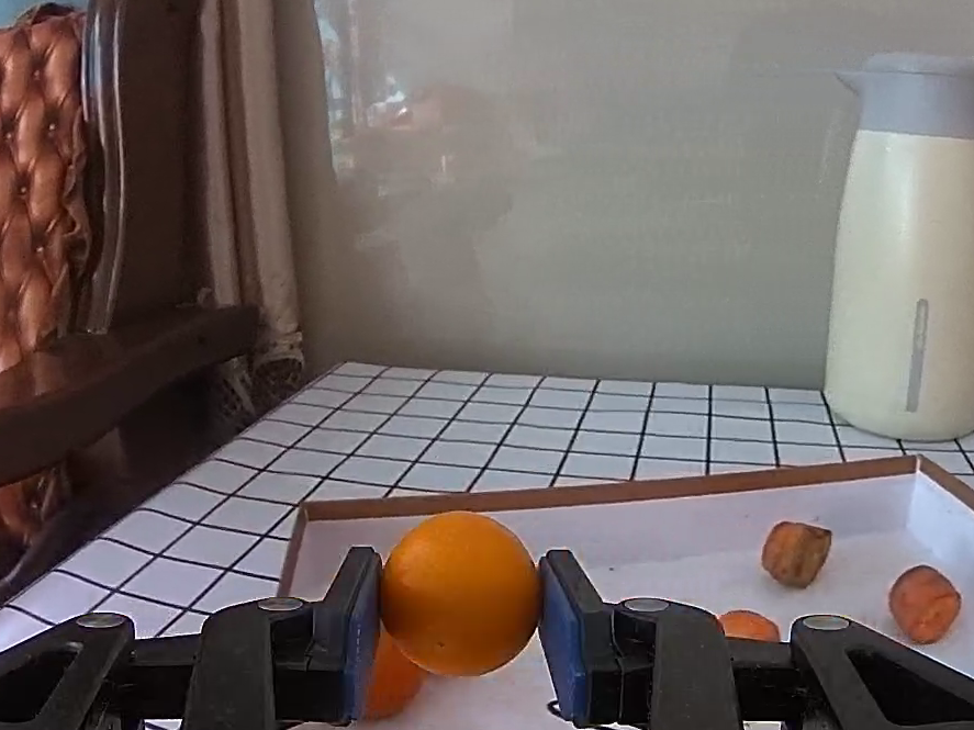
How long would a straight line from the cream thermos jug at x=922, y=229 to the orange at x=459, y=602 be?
0.490 meters
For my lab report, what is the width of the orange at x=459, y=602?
0.028 meters
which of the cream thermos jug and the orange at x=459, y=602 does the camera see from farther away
the cream thermos jug
